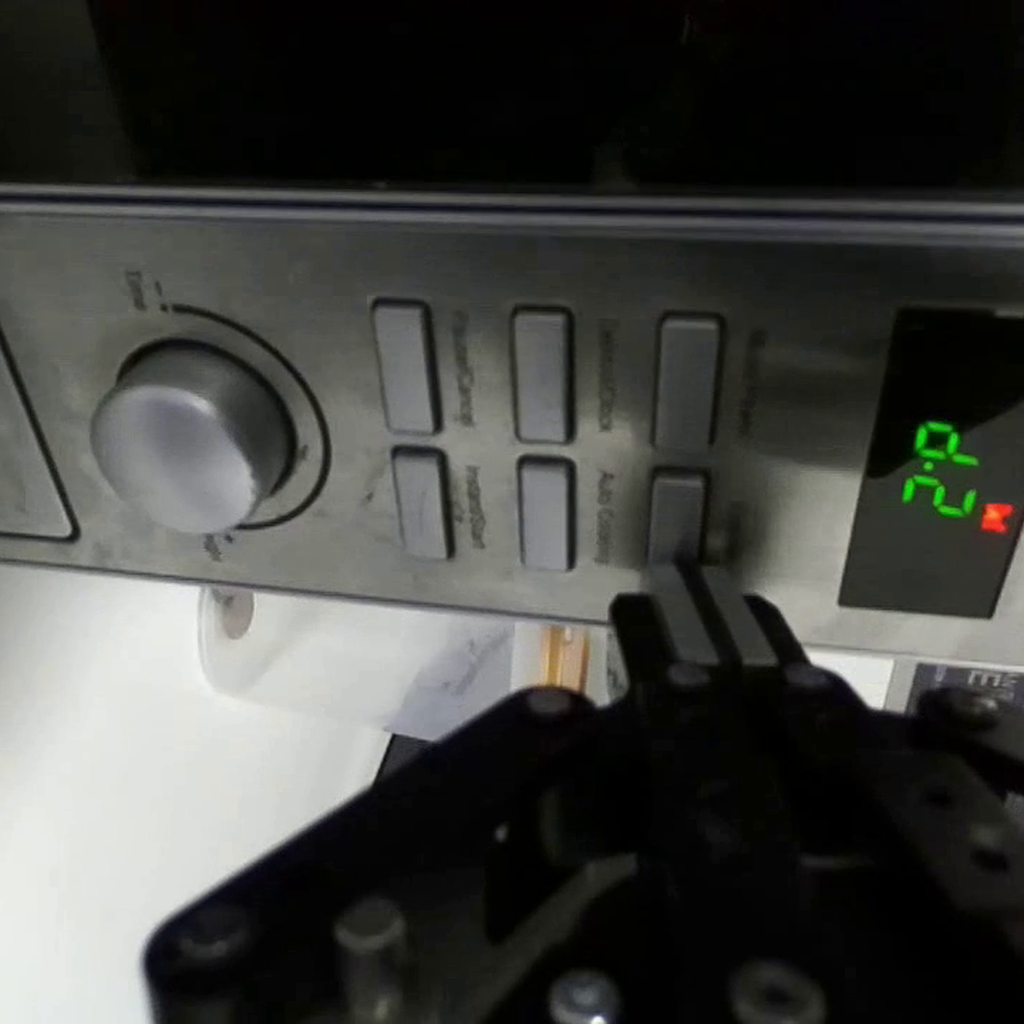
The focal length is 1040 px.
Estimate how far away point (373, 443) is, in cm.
16.8
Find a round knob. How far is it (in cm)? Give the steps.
Pixel: (189, 424)
Edges: (120, 380), (263, 497)
Apparent size = sqrt((263 - 120)^2 + (497 - 380)^2) = 185 px
True size ≈ 2.8 cm
Distance = focal length * true size / apparent size = 1040 * 2.8 / 185 = 15.7 cm
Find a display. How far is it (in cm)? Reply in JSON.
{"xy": [979, 364], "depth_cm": 13.9}
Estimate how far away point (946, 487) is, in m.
0.152
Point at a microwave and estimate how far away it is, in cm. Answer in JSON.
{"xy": [410, 300], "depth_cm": 15.0}
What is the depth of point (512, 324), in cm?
14.9
